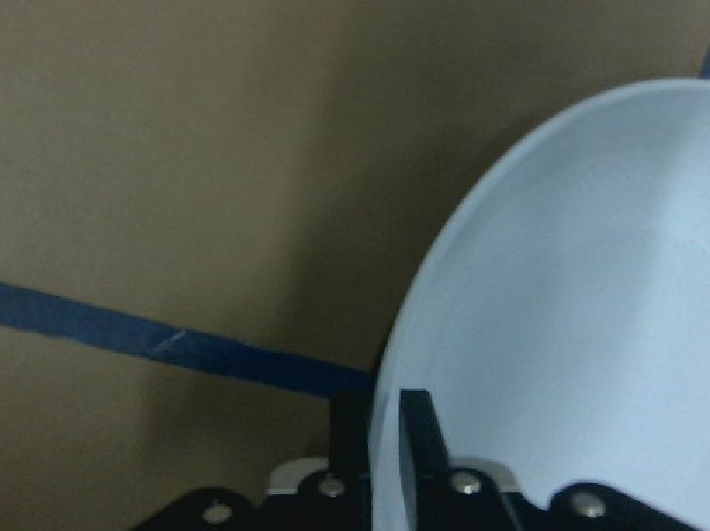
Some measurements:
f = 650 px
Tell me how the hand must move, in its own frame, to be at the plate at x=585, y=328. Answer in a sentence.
The three-part move needed to put the fingertips on the plate at x=585, y=328 is 6.9cm right, 1.0cm up and 5.0cm forward.
